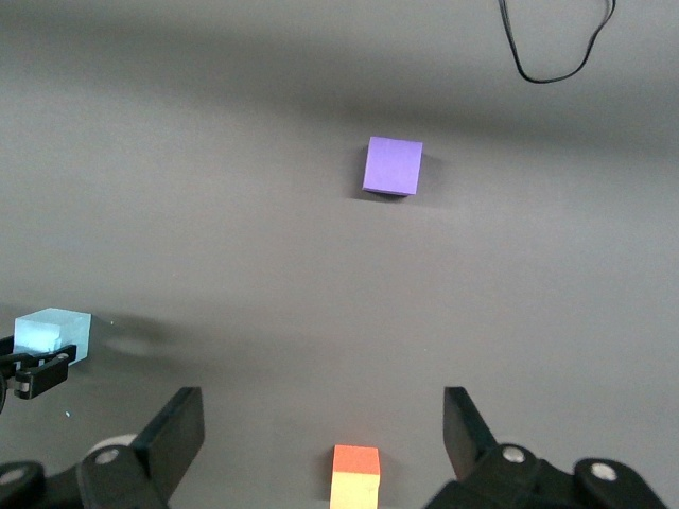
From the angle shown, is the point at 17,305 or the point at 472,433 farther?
the point at 17,305

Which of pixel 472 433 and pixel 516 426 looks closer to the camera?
pixel 472 433

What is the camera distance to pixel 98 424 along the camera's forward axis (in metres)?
0.574

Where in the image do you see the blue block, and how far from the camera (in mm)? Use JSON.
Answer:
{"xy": [52, 331], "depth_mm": 504}

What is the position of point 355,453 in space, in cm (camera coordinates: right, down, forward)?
(1.9, 26.8, 55.6)

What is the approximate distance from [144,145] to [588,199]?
0.586 metres

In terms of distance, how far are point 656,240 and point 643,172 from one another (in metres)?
0.091

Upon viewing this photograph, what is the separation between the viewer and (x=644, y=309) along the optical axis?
54.5 centimetres

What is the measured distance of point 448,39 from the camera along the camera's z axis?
1.698 ft

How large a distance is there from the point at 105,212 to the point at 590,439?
2.396 ft

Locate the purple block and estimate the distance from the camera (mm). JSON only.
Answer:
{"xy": [393, 164], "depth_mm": 475}

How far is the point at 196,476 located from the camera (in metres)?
0.578

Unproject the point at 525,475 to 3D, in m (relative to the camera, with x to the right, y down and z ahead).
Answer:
(0.043, 0.052, 0.096)

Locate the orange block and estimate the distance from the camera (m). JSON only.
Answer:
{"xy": [357, 471], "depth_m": 0.518}

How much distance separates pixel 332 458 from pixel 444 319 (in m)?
0.250

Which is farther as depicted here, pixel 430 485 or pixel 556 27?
pixel 430 485

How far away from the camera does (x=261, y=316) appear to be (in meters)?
0.555

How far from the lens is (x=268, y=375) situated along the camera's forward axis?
562 mm

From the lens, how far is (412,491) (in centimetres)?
57.4

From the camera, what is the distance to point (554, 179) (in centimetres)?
53.1
